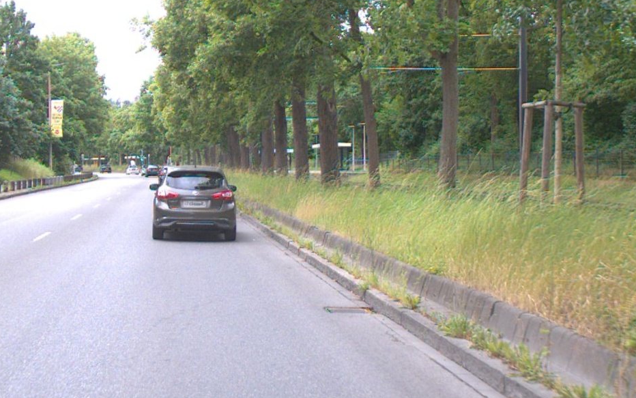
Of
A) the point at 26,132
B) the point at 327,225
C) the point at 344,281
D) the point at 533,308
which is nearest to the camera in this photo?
the point at 533,308

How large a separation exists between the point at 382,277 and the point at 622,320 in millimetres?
5743

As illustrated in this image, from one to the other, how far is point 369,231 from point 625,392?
1036 cm

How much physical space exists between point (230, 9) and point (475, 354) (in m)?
21.1

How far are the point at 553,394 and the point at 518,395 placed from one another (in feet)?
1.79

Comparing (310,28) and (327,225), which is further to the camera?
(310,28)

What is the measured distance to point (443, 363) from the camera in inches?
349

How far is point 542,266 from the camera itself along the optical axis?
965cm

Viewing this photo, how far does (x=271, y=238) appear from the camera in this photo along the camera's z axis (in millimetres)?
24113

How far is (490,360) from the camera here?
27.8 ft

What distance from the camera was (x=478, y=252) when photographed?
36.2 ft

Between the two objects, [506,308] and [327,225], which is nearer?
[506,308]

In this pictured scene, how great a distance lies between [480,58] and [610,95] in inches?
517

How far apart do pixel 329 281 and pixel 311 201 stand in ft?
39.3

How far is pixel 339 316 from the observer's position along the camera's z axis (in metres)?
11.5

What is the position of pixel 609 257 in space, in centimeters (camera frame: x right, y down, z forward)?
(209, 40, 826)

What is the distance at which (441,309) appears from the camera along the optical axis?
1051 cm

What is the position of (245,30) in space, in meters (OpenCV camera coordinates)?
(-2.03, -4.52, 30.86)

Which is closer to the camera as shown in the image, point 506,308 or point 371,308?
point 506,308

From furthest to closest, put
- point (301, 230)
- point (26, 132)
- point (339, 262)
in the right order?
point (26, 132), point (301, 230), point (339, 262)

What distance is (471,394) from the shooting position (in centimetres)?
774

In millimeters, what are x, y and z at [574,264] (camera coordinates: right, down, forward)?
(2030, 493, 9101)

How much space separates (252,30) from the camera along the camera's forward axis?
3067 centimetres
